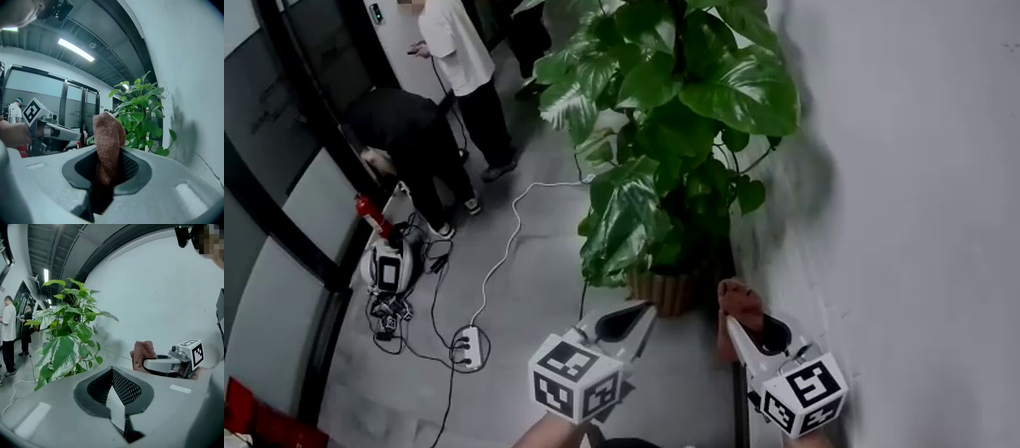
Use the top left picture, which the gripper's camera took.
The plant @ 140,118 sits 1.2 feet from the camera.
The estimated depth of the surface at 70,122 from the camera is 6.9 feet.
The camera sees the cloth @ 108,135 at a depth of 0.3 feet.
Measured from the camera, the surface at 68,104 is 6.9 feet away.
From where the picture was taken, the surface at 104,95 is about 11.9 feet away.
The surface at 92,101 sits 9.8 feet from the camera.
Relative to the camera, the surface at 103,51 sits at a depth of 5.9 feet.
